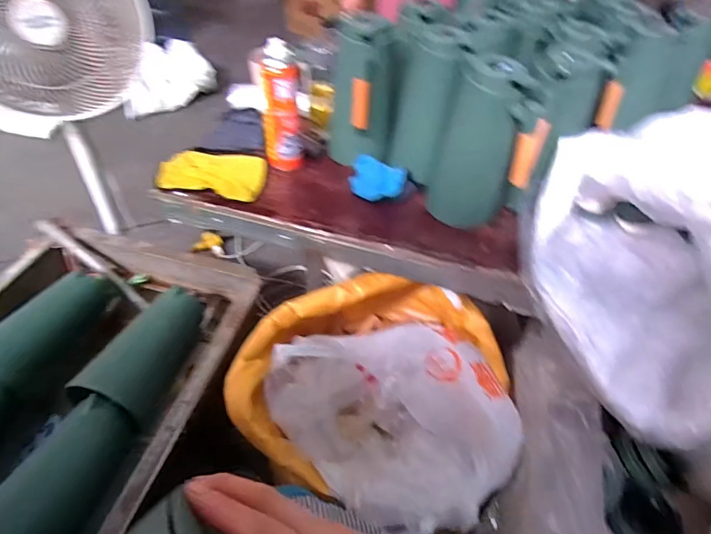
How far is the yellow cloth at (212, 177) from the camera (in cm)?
83.5
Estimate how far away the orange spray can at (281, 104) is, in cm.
79.1
